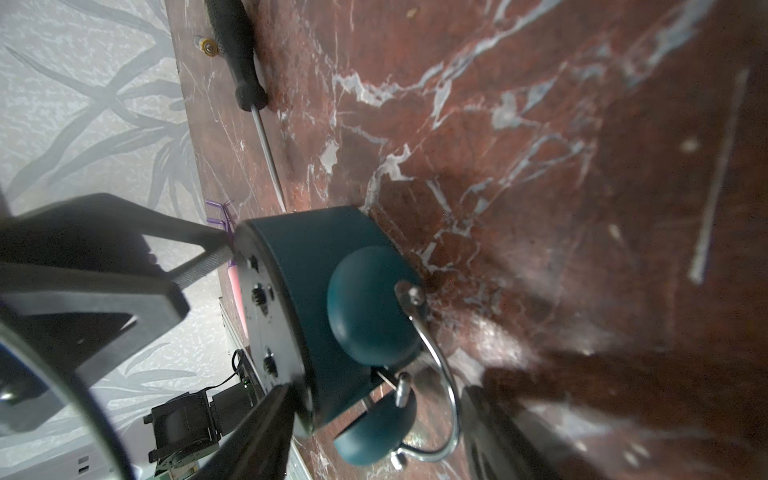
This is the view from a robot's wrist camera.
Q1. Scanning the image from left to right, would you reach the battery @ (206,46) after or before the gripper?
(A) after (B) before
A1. B

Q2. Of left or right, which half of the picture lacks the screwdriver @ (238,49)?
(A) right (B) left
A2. A

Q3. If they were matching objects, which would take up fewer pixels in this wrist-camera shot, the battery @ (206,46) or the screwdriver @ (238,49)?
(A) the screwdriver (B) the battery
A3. B

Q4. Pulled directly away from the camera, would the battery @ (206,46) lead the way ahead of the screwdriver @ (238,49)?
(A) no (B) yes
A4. B

